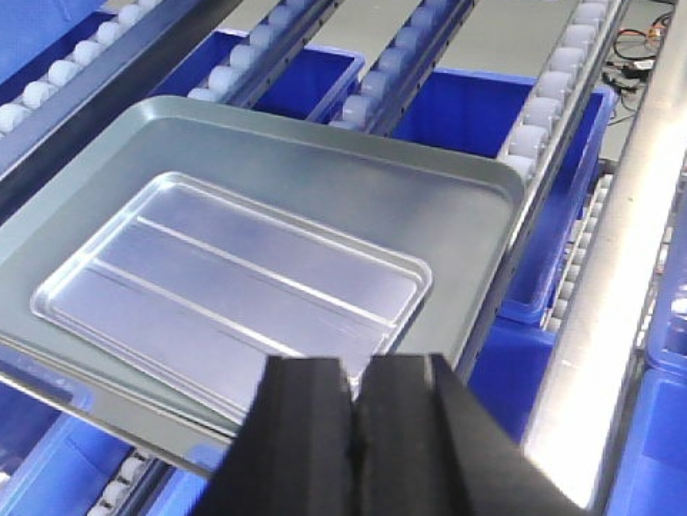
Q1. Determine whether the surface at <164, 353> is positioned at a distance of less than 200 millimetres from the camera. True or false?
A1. False

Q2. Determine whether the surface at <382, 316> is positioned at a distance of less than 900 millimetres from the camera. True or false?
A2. True

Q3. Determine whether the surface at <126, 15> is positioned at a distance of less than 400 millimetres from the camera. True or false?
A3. False

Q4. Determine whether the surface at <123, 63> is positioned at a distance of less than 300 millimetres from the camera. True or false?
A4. False

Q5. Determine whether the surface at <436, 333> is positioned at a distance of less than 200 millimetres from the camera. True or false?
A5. False

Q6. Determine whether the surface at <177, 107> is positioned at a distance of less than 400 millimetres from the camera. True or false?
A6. False

